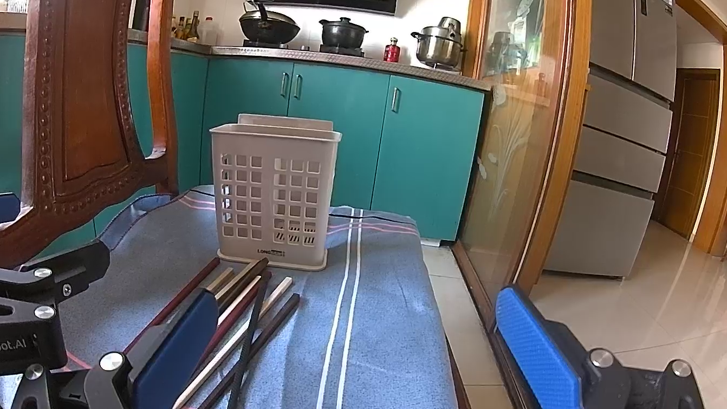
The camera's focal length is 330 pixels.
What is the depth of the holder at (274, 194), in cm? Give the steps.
Physical span ~ 13.2 cm
Edges: (213, 183), (331, 197)
Span in pixels = sqrt((331 - 213)**2 + (197 - 183)**2) = 119 px
Depth = focal length * physical span / span in pixels = 330 * 13.2 / 119 = 36.6 cm
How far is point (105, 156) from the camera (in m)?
0.308
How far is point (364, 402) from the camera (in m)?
0.190
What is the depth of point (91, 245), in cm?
11.0
